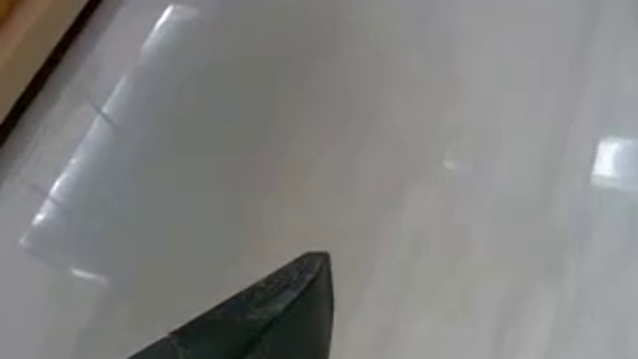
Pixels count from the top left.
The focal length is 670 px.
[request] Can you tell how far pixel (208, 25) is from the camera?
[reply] 18.5 inches
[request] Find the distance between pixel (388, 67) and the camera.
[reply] 15.2 inches
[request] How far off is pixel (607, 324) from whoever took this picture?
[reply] 10.3 inches
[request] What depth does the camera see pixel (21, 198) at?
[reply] 17.6 inches
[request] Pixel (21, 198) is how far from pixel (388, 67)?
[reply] 9.4 inches
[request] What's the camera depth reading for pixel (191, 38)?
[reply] 18.4 inches
